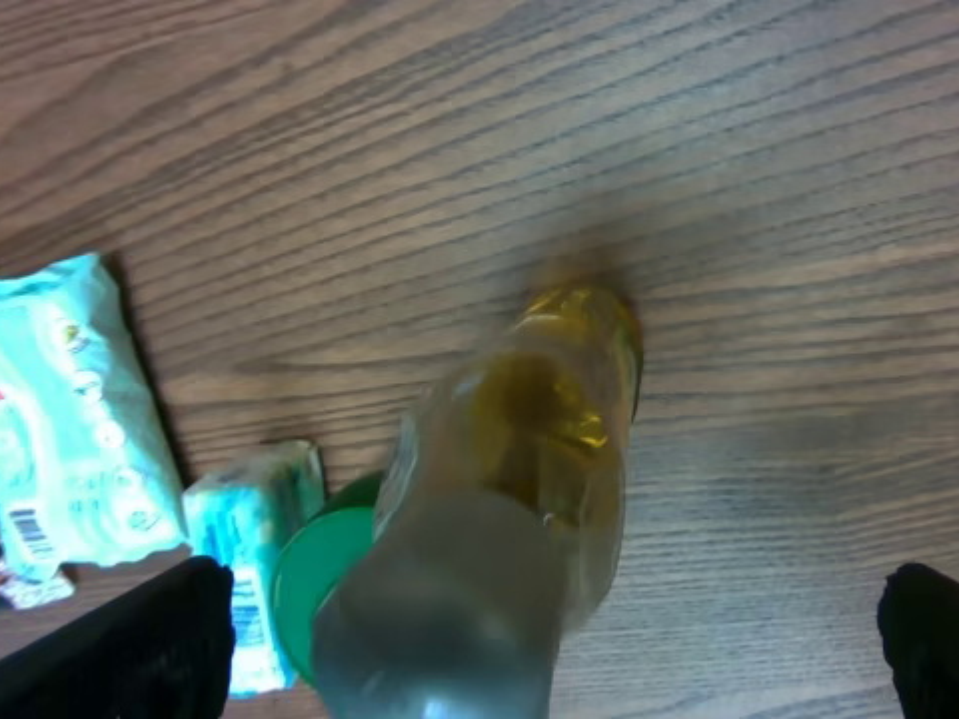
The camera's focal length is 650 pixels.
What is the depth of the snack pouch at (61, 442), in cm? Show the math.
True size ≈ 11.6 cm
Endpoints: (9, 280), (101, 565)
Apparent size = √((101 − 9)² + (565 − 280)²) = 299 px
Distance from the camera = focal length × true size / apparent size = 650 × 11.6 / 299 = 25.2 cm
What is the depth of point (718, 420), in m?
0.233
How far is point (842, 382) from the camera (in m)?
0.225
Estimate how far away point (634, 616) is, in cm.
25.4
